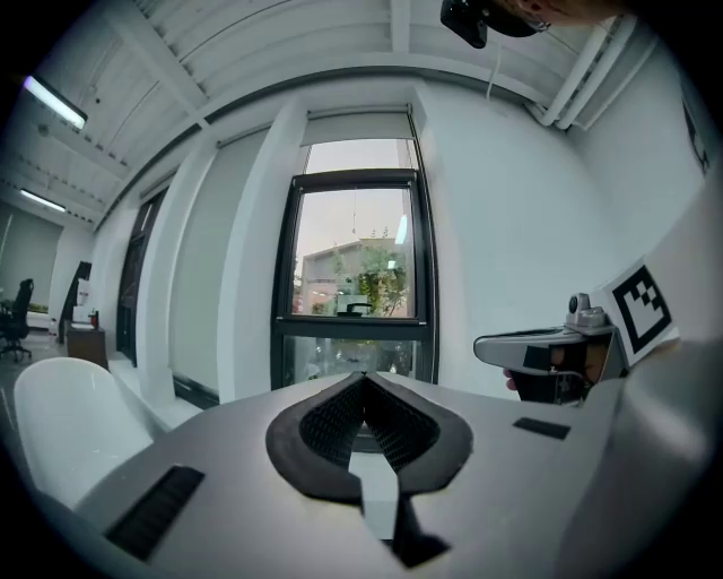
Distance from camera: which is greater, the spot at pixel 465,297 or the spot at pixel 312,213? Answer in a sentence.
My answer is the spot at pixel 312,213.

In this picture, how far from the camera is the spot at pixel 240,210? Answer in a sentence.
Its depth is about 59.1 cm.

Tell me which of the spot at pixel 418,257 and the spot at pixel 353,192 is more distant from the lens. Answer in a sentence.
It's the spot at pixel 353,192.

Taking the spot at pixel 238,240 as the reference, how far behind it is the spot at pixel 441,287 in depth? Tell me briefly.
About 12.8 cm.

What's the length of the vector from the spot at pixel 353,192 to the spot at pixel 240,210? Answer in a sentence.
I'd say 63.4 cm.

